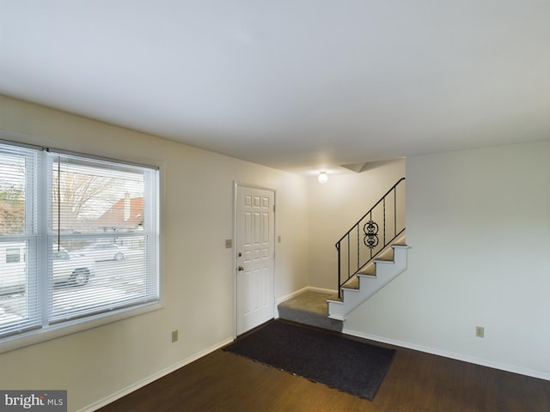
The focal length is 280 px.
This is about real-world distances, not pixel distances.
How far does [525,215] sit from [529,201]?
161 millimetres

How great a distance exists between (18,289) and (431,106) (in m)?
3.26

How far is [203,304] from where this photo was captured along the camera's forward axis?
3.38 meters

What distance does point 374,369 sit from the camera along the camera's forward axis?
10.1ft

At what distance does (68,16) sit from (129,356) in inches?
105

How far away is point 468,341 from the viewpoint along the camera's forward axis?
3291 mm

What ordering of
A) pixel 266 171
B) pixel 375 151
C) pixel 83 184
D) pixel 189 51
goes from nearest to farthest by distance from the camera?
pixel 189 51 → pixel 83 184 → pixel 375 151 → pixel 266 171

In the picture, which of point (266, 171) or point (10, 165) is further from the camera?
point (266, 171)

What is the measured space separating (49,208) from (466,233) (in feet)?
13.6

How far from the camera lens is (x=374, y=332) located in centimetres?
386

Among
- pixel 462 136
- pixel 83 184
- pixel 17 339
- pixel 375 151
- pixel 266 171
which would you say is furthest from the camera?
pixel 266 171

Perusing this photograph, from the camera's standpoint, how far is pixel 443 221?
3486 millimetres

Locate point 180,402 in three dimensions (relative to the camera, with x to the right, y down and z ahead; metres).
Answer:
(-0.83, 1.73, 2.50)

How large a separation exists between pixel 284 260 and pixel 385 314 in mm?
1840

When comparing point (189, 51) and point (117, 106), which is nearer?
point (189, 51)

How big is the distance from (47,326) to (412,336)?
12.5 feet

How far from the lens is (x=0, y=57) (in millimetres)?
1471

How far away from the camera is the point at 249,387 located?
2.75 m

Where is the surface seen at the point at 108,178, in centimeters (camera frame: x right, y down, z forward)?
(-149, -24, 254)

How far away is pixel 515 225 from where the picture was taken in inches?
122

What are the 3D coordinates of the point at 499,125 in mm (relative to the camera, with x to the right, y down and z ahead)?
(1976, -706, 2504)

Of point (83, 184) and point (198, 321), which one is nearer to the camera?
point (83, 184)

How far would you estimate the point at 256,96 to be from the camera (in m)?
1.93
